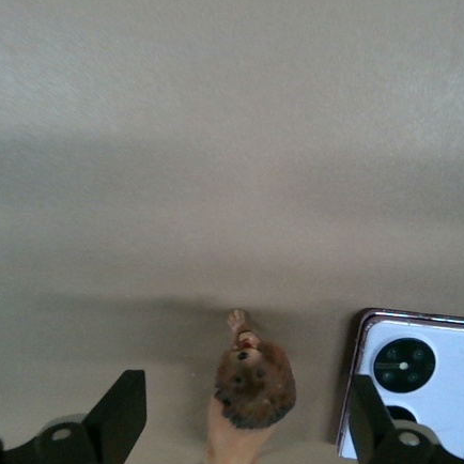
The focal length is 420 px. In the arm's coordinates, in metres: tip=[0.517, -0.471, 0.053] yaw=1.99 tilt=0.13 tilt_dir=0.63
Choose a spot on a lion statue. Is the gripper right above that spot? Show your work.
Lion statue: at (238, 452)
Going straight down, the gripper lands at: (247, 405)
Error right in the picture ≈ -0.006 m
Error up in the picture ≈ -0.028 m
Picture right, in the arm's axes = (cos(yaw), sin(yaw)) = (cos(1.99), sin(1.99)) = (-0.407, 0.913)
Picture up, in the arm's axes = (-sin(yaw), cos(yaw)) = (-0.913, -0.407)
Move = error right × picture right + error up × picture up = -0.006 × (-0.407, 0.913) + (-0.028) × (-0.913, -0.407) = (0.028, 0.006) m
Target = tip + move = (0.517, -0.471) + (0.028, 0.006) = (0.545, -0.465) m
Distance to move = √(0.028² + 0.006²) = 0.029 m
Lined up (within 0.02 m)? 0.029 ≥ 0.02, so no
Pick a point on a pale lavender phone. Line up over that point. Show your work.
Pale lavender phone: at (431, 384)
Going straight down, the gripper lands at: (247, 405)
Error right in the picture ≈ 0.091 m
Error up in the picture ≈ -0.019 m, ignoring height (the point only appears above the landing spot because of the viewpoint)
Picture right, in the arm's axes = (cos(yaw), sin(yaw)) = (cos(1.99), sin(1.99)) = (-0.407, 0.913)
Picture up, in the arm's axes = (-sin(yaw), cos(yaw)) = (-0.913, -0.407)
Move = error right × picture right + error up × picture up = 0.091 × (-0.407, 0.913) + (-0.019) × (-0.913, -0.407) = (-0.020, 0.091) m
Target = tip + move = (0.517, -0.471) + (-0.020, 0.091) = (0.497, -0.380) m
Distance to move = √((-0.020)² + 0.091²) = 0.093 m
Lined up already (within 0.02 m)? 0.093 ≥ 0.02, so no
